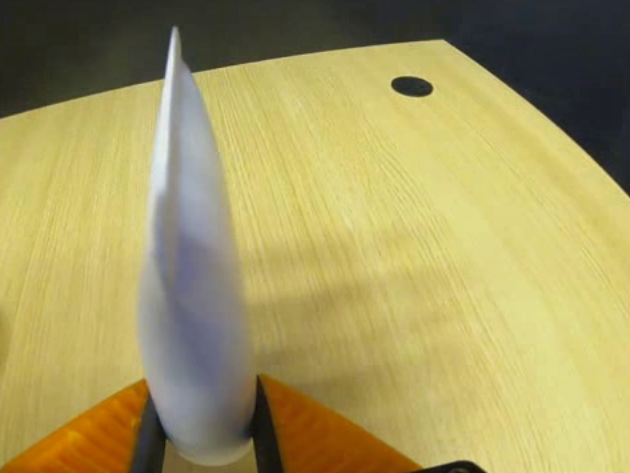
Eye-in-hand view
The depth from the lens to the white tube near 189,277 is 104 mm.
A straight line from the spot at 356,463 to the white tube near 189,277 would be 72 mm long.
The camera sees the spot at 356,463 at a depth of 98 mm.
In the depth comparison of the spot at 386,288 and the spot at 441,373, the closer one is the spot at 441,373.
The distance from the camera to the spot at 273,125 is 452 mm.
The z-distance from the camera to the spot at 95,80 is 479 mm.
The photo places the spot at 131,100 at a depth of 495 mm.
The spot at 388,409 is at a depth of 262 mm.
